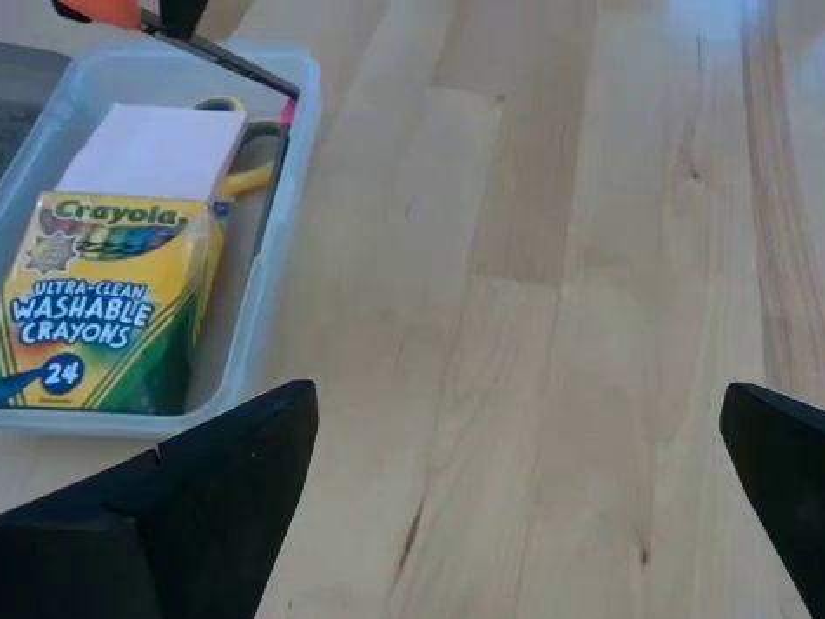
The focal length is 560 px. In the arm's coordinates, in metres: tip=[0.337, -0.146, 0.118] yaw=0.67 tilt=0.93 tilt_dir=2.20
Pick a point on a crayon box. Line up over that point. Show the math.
Crayon box: pixel (92, 305)
Going straight down, the gripper lands at: (479, 549)
Gap right in the image ≈ -0.157 m
Gap up in the image ≈ 0.085 m
Image right, in the arm's axes = (cos(yaw), sin(yaw)) = (cos(0.67), sin(0.67)) = (0.784, 0.621)
Image up, in the arm's axes = (-sin(yaw), cos(yaw)) = (-0.621, 0.784)
Move = gap right × image right + gap up × image up = -0.157 × (0.784, 0.621) + 0.085 × (-0.621, 0.784) = (-0.176, -0.031) m
Goal = tip + move = (0.337, -0.146) + (-0.176, -0.031) = (0.161, -0.177) m
Distance to move = √((-0.176)² + (-0.031)²) = 0.179 m
Lined up before the move (within 0.02 m)? 0.179 ≥ 0.02, so no
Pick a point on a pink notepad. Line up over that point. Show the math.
Pink notepad: pixel (157, 148)
Going straight down, the gripper lands at: (479, 549)
Gap right in the image ≈ -0.167 m
Gap up in the image ≈ 0.191 m
Image right, in the arm's axes = (cos(yaw), sin(yaw)) = (cos(0.67), sin(0.67)) = (0.784, 0.621)
Image up, in the arm's axes = (-sin(yaw), cos(yaw)) = (-0.621, 0.784)
Move = gap right × image right + gap up × image up = -0.167 × (0.784, 0.621) + 0.191 × (-0.621, 0.784) = (-0.250, 0.046) m
Goal = tip + move = (0.337, -0.146) + (-0.250, 0.046) = (0.087, -0.100) m
Distance to move = √((-0.250)² + 0.046²) = 0.254 m
Lined up before the move (within 0.02 m)? 0.254 ≥ 0.02, so no
